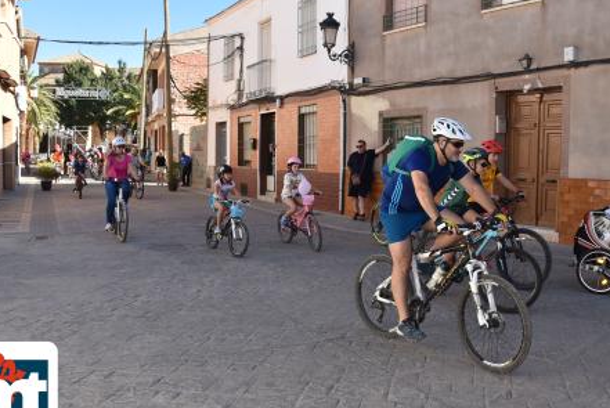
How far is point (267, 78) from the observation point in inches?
853

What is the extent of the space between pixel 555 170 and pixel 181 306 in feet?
24.2

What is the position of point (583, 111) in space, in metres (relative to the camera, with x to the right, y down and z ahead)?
(4.19, -1.40, 10.97)

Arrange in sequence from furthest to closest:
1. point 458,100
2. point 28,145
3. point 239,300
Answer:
point 28,145
point 458,100
point 239,300

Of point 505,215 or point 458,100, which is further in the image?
point 458,100

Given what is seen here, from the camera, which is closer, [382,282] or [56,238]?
[382,282]

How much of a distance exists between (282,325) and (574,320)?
2511 mm

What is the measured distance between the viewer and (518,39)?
1211cm

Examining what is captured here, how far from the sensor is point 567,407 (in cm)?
406

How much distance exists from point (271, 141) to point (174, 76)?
1939 cm

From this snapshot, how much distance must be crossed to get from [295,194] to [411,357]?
615 centimetres

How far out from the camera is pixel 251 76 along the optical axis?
2306 cm

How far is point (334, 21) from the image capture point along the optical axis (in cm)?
1576

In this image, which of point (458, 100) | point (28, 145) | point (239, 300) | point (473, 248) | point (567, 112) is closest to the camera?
point (473, 248)

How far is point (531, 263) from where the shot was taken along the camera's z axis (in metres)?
6.87

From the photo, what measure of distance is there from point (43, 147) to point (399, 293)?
75.8 m

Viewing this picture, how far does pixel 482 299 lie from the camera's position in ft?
15.5

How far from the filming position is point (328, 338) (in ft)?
18.4

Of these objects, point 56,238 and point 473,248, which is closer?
point 473,248

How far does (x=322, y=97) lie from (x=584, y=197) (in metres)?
8.39

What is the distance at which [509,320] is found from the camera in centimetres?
455

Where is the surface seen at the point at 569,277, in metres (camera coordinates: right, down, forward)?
(3.10, 0.86, 8.55)

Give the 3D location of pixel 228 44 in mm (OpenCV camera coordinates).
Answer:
(-2566, -5383, 25191)
